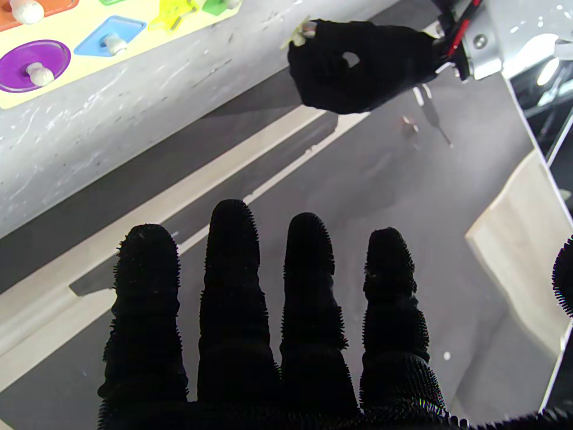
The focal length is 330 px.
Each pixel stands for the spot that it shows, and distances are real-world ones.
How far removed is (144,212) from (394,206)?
1.755 feet

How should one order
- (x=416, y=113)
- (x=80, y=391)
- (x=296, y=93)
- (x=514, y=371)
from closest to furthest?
(x=80, y=391)
(x=296, y=93)
(x=416, y=113)
(x=514, y=371)

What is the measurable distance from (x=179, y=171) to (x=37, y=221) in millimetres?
204

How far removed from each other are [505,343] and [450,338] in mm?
249

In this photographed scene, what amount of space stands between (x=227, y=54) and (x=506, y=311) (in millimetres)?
1008

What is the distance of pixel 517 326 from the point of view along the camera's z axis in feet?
3.053

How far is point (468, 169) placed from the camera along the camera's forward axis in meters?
0.902

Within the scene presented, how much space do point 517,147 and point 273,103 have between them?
0.881 metres

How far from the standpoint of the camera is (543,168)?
109.2 cm

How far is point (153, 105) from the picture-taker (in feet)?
1.374

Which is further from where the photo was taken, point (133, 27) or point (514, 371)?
point (514, 371)

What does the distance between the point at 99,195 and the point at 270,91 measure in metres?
0.358

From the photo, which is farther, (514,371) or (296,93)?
(514,371)

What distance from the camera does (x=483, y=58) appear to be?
10.50 inches

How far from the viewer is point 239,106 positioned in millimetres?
626

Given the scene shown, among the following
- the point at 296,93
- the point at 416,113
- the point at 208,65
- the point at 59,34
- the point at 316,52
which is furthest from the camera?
the point at 416,113

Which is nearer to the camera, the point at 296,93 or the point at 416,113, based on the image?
the point at 296,93

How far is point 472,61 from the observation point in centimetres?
27.2

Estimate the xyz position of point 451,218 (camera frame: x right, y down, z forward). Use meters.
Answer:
(0.449, 0.010, 0.852)

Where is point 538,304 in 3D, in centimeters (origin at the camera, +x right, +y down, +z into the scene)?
(82.7, 29.5, 99.4)

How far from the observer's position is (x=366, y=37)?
283 mm

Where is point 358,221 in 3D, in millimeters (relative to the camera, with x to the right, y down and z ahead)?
(162, 14, 720)

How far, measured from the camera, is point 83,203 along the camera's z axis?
1.647ft
